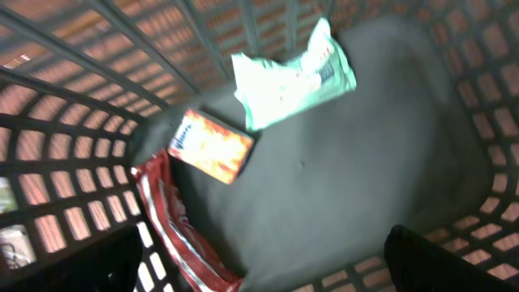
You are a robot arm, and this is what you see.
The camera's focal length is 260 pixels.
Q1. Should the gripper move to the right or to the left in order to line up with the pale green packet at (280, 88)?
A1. Right

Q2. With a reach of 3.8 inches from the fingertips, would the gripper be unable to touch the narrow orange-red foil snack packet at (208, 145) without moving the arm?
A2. Yes

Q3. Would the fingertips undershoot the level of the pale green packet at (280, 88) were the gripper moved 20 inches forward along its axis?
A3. No

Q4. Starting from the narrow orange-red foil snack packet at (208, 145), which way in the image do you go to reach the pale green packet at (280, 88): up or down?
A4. Up

